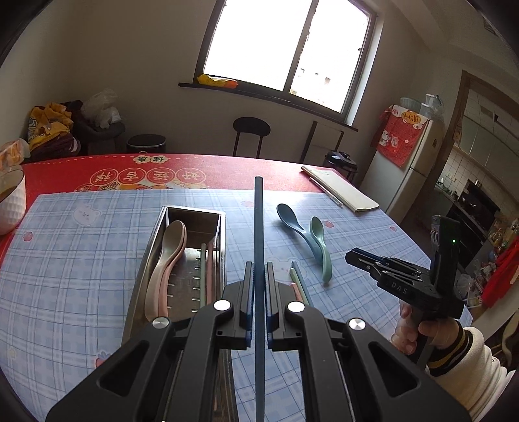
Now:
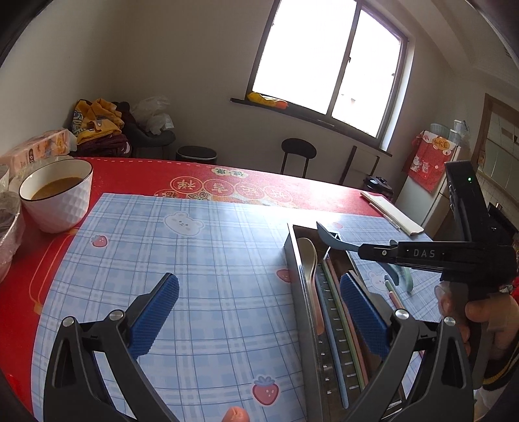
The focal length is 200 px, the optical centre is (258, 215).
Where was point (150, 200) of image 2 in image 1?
[69, 196]
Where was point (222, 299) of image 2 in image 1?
[91, 280]
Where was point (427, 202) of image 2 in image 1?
[397, 177]
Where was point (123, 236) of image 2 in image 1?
[43, 230]
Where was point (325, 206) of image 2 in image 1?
[244, 184]
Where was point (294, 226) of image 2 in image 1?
[171, 209]
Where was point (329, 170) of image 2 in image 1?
[287, 147]
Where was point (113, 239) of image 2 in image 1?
[36, 233]
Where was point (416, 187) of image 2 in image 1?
[385, 162]
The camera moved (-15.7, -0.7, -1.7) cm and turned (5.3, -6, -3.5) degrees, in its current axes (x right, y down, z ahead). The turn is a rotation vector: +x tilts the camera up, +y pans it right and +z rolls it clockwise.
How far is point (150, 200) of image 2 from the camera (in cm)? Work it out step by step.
In image 1: (69, 196)
Lens distortion: too large to triangulate
Depth by eye ~ 32.9 cm
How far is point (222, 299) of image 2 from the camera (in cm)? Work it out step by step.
In image 1: (91, 280)
Lens distortion: too large to triangulate
Depth by eye ~ 20.8 cm
